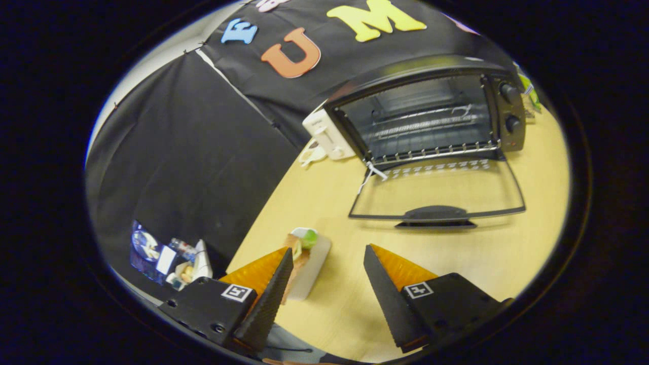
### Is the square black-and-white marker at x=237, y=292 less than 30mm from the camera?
no

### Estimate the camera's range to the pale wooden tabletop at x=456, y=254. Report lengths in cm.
The camera is 15.4cm from the pale wooden tabletop at x=456, y=254.

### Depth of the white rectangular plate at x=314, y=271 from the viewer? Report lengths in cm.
Close to 24.9cm.

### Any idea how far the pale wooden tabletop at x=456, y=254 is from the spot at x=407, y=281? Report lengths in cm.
Around 15.2cm.

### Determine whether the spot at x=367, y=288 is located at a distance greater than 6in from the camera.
yes

